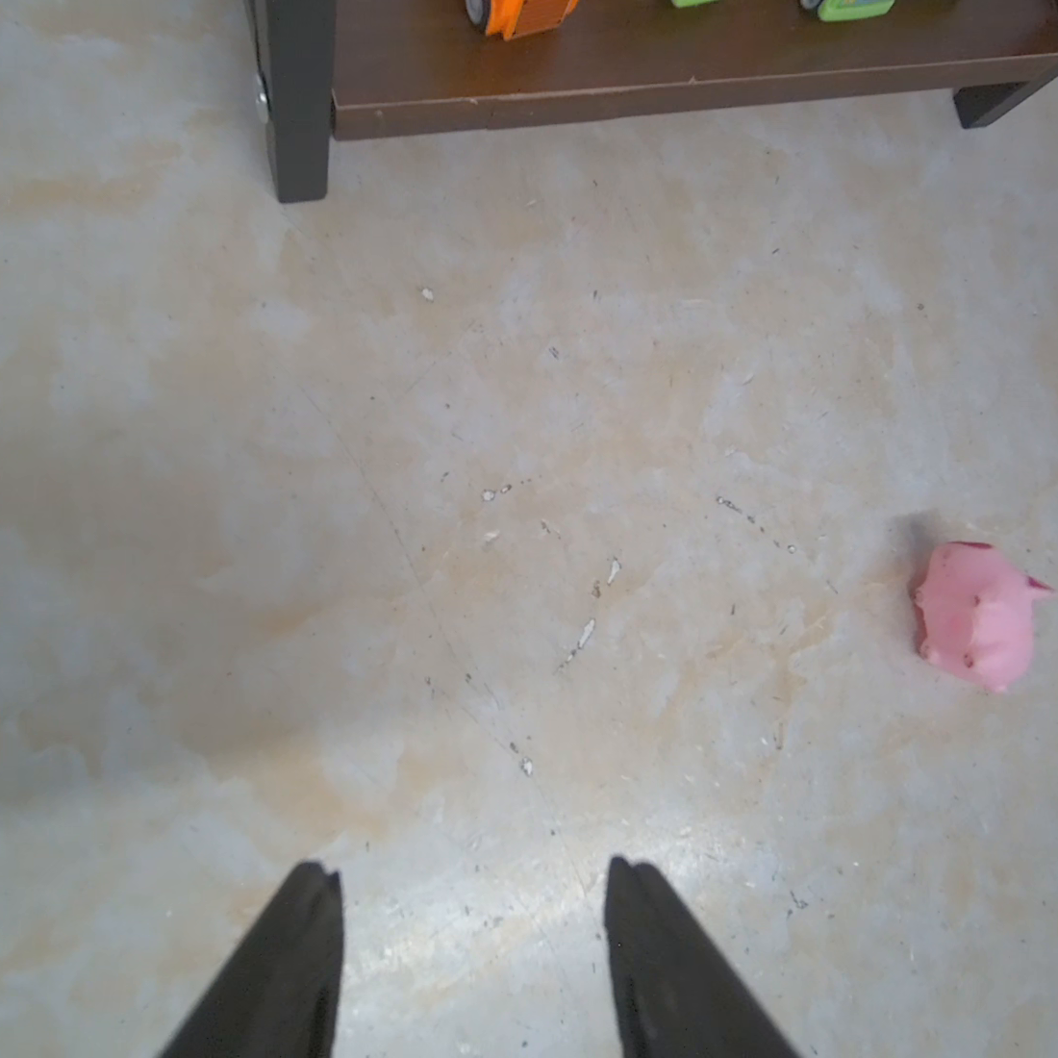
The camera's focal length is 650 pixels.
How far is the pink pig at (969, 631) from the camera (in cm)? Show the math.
Physical size ≈ 4.0 cm
Endpoints: (952, 673), (1002, 556)
Apparent size = √((1002 - 952)² + (673 - 556)²) = 127 px
Distance from the camera = focal length × physical size / apparent size = 650 × 4.0 / 127 = 20.5 cm
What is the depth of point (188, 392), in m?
0.185
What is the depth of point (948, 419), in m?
0.251
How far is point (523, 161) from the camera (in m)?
0.220
